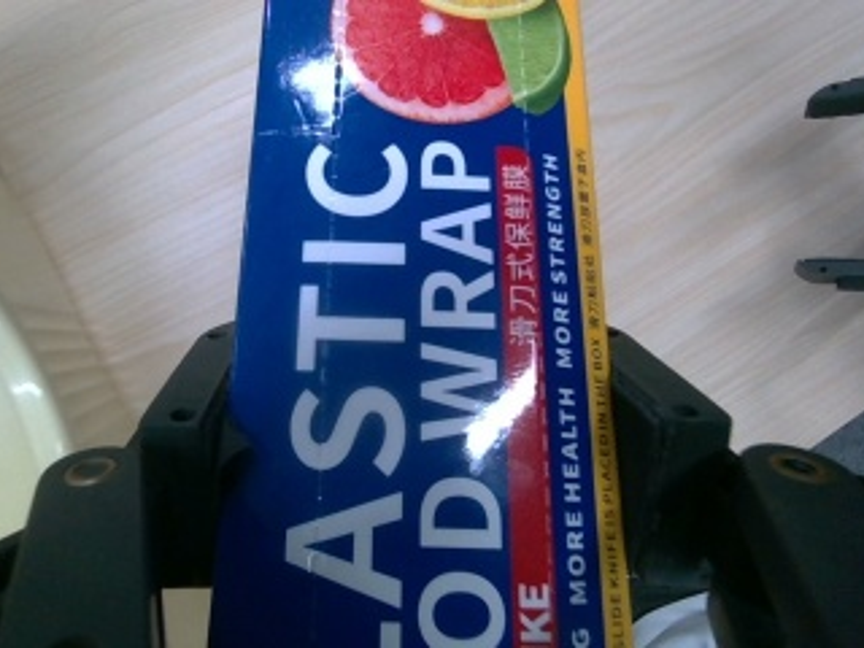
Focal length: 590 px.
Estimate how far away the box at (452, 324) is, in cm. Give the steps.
True size ~ 5.4 cm
Endpoints: (236, 324), (606, 324)
Apparent size = 606 - 236 = 370 px
Depth = focal length * true size / apparent size = 590 * 5.4 / 370 = 8.6 cm
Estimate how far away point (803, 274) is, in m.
0.305
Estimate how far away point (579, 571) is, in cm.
7.7
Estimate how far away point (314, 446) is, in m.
0.080
